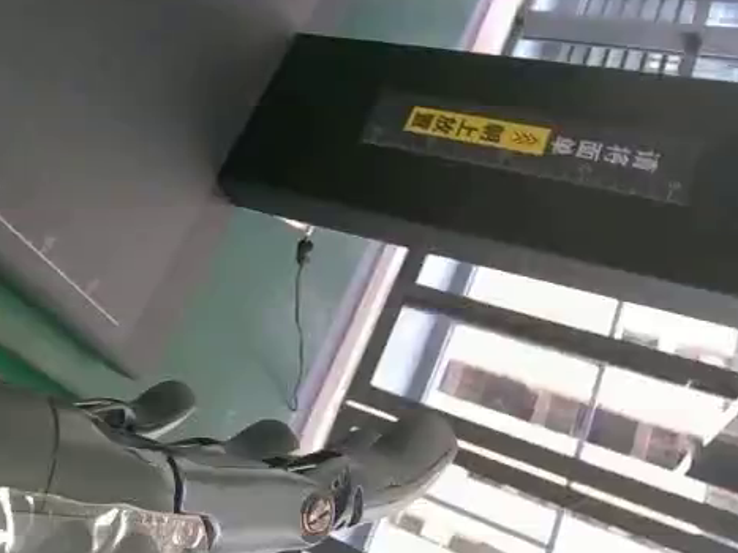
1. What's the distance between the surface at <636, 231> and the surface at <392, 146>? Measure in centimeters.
15.8 cm
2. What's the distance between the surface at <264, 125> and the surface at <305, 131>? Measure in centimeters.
3.4 cm
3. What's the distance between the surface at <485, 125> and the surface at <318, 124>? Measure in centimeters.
11.6 cm
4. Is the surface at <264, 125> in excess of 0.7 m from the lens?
No
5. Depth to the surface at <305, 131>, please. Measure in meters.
0.484 m
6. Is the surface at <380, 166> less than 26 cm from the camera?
No
